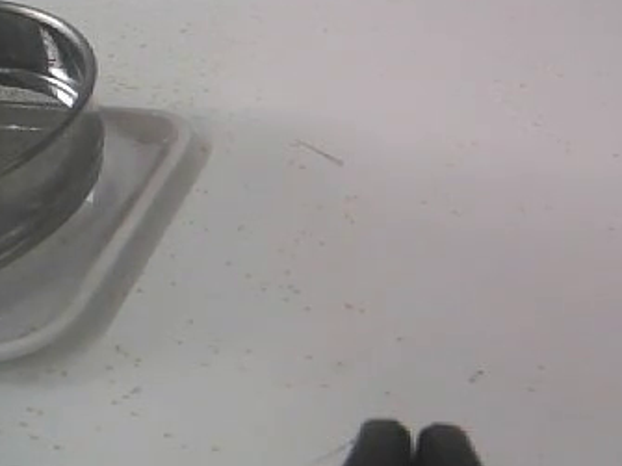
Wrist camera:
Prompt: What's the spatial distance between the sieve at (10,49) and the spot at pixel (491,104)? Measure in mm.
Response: 264

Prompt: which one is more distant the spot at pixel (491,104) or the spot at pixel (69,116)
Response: spot at pixel (491,104)

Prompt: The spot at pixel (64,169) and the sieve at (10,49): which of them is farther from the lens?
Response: sieve at (10,49)

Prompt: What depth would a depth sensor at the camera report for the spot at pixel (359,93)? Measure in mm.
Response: 535

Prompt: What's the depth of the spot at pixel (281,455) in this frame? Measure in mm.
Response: 319

